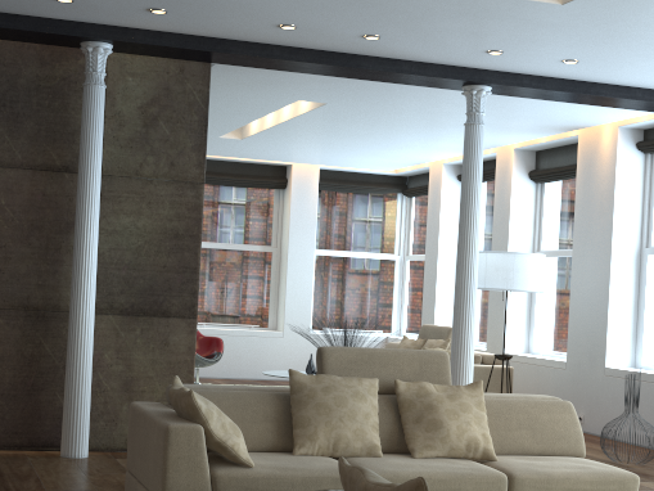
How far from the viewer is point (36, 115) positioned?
805cm

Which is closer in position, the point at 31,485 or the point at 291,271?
the point at 31,485

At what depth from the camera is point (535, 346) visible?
13060 millimetres

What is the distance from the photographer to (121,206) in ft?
27.0

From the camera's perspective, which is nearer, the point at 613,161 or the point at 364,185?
the point at 613,161

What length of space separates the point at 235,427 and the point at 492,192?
30.6 feet

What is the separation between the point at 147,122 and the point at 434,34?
218 centimetres

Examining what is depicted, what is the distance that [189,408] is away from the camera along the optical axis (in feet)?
17.5

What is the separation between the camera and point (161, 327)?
27.3ft

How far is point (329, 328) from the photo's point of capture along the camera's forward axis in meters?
14.8

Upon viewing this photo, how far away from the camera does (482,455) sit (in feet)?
20.1

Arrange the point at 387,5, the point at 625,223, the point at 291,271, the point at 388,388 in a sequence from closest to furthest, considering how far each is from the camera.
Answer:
the point at 388,388
the point at 387,5
the point at 625,223
the point at 291,271

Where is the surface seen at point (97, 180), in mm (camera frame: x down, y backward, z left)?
(-453, -7896, 1606)

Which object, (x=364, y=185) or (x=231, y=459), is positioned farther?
(x=364, y=185)

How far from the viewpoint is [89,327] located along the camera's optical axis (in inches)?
309

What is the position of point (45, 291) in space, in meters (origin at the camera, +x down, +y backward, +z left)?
(0.33, -8.04, 2.01)

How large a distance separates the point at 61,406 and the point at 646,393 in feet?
17.7

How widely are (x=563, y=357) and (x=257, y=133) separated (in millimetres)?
4172

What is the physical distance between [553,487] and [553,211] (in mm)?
7404

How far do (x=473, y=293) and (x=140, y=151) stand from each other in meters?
2.76

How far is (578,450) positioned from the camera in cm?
655

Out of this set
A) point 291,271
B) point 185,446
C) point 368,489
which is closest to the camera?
point 368,489

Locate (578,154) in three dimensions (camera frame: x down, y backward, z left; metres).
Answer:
(-0.92, -11.87, -2.56)
